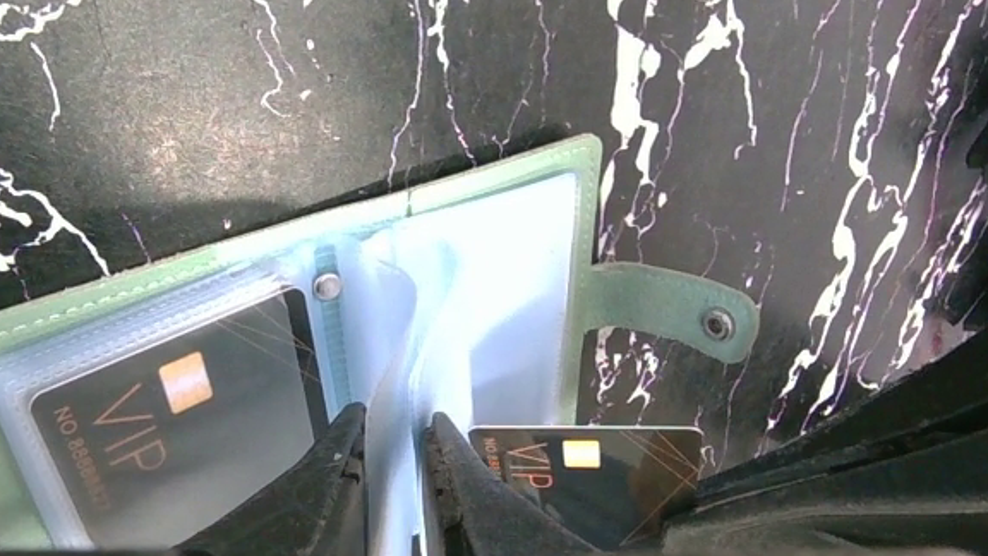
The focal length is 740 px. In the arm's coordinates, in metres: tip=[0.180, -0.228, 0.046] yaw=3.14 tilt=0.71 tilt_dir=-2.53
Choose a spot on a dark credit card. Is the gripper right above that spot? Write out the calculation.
Dark credit card: at (609, 477)
Where the gripper would land: (318, 353)
Offset right in the picture ~ 0.054 m
Offset up in the picture ~ -0.032 m
Picture right, in the arm's axes = (cos(yaw), sin(yaw)) = (cos(3.14), sin(3.14)) = (-1.000, 0.002)
Picture up, in the arm's axes = (-sin(yaw), cos(yaw)) = (-0.002, -1.000)
Move = offset right * picture right + offset up * picture up = 0.054 * (-1.000, 0.002) + (-0.032) * (-0.002, -1.000) = (-0.054, 0.032) m
Target = tip + move = (0.180, -0.228) + (-0.054, 0.032) = (0.126, -0.196) m
Distance to move = sqrt((-0.054)**2 + 0.032**2) = 0.063 m
Lined up (within 0.02 m)? 0.063 >= 0.02, so no
